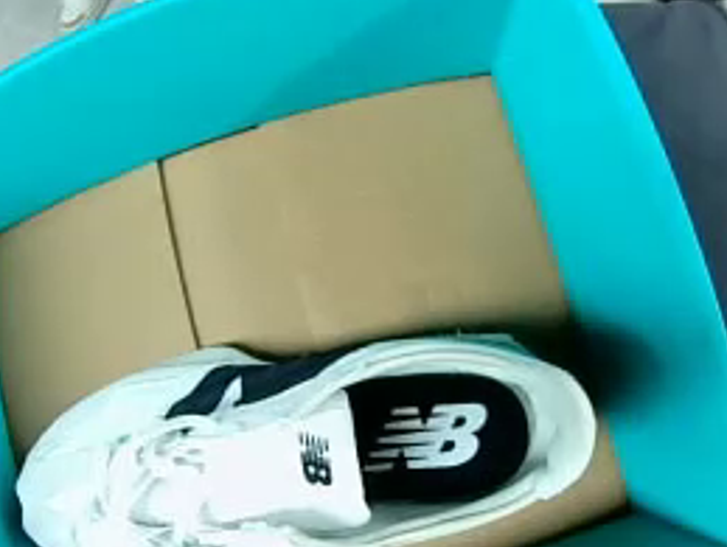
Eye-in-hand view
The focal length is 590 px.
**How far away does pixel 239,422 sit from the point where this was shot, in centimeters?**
About 22.4 cm

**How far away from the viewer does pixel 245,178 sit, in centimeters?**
About 34.4 cm

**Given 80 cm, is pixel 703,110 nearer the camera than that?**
Yes

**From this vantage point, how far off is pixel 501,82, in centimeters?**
About 34.2 cm

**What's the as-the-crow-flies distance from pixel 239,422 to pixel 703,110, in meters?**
About 0.356 m

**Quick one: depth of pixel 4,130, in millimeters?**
About 251 mm

